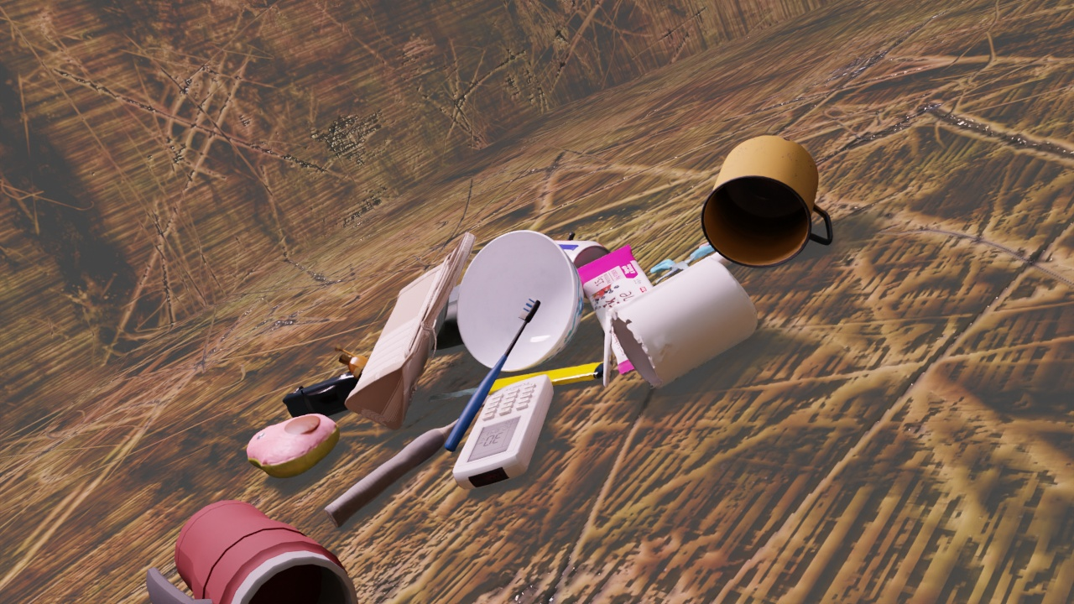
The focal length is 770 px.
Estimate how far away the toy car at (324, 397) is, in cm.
92.2
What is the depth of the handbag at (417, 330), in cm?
79.2
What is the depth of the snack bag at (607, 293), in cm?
75.5
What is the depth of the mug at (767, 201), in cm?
75.3
